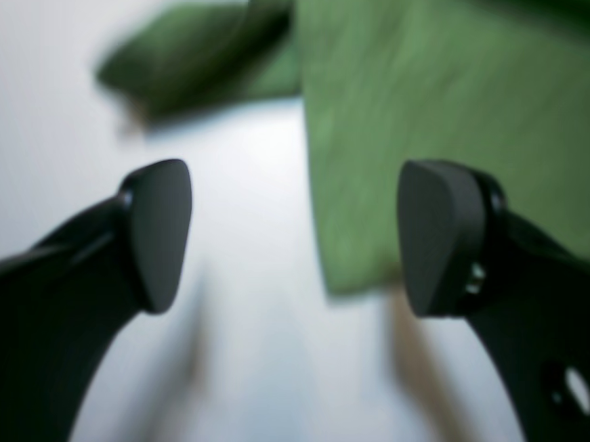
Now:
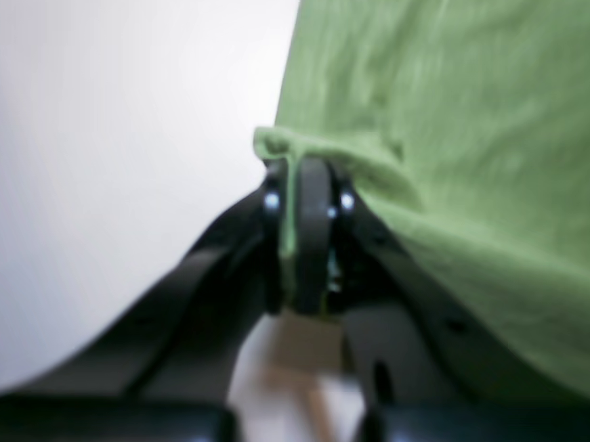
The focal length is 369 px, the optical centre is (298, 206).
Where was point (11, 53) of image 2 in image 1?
out of view
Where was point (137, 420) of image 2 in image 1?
on the gripper
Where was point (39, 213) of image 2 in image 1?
out of view
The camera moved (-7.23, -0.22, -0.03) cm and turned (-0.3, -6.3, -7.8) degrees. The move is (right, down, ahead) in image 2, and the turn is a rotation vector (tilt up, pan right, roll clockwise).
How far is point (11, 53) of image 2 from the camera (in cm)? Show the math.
Same point in image 1: out of view, so can't triangulate
Depth: about 21.9 cm
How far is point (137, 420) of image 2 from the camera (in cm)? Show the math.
Same point in image 1: it moves with the camera, so can't triangulate
Depth: about 3.7 cm
